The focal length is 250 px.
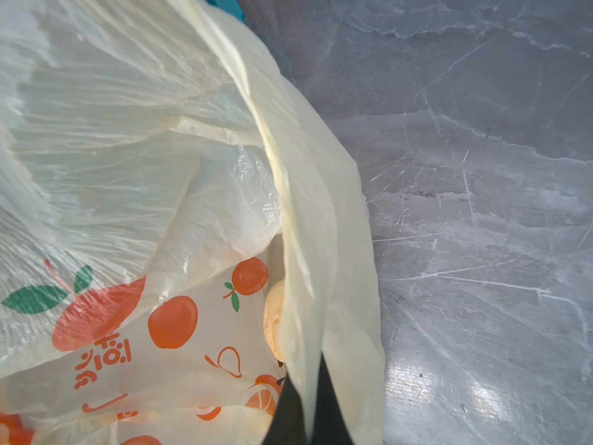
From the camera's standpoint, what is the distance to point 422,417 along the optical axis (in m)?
0.245

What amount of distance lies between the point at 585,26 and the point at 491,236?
0.604 feet

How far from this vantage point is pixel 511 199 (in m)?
0.220

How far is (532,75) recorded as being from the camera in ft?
0.706

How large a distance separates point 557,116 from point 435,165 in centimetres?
10.2

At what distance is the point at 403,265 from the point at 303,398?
0.712 feet

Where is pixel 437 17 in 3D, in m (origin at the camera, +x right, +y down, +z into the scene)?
(0.148, -0.199, 0.248)

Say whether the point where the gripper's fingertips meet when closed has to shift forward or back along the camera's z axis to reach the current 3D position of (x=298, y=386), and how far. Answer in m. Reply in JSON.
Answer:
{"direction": "back", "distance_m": 0.023}

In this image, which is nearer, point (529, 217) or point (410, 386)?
point (529, 217)

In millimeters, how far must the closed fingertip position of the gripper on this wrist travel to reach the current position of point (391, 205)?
204

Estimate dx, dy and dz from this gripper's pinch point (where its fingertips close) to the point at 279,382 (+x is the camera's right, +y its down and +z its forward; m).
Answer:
(-0.018, 0.069, 0.105)

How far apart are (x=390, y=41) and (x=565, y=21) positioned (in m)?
0.149

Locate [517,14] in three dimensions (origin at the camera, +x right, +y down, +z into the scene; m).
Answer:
(0.208, -0.182, 0.221)

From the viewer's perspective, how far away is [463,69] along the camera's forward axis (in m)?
0.238

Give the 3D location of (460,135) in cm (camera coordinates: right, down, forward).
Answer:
(16.3, -8.0, 23.8)

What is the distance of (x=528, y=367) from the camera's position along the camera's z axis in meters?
0.212

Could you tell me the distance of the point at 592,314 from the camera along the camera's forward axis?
19.5cm

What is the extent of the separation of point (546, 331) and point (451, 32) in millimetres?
277

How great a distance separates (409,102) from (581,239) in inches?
7.41

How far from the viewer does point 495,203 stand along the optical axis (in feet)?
0.736

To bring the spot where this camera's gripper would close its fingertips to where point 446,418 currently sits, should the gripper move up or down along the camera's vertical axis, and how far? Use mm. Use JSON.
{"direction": "down", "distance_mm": 126}

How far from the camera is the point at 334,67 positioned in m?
0.294

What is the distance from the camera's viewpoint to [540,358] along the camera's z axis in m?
0.208
